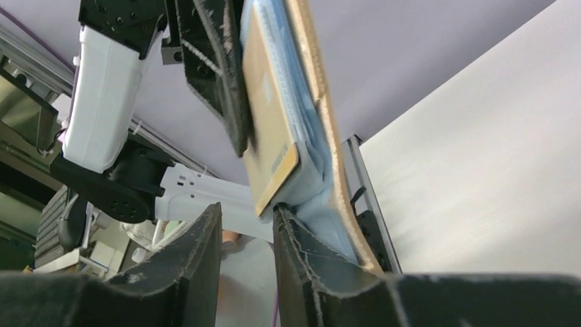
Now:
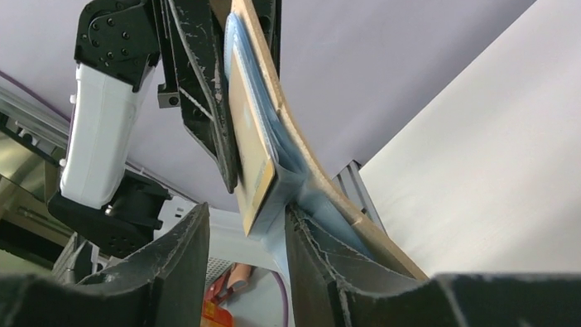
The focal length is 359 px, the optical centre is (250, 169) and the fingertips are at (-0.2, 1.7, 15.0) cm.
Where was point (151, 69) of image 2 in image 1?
[159, 34]
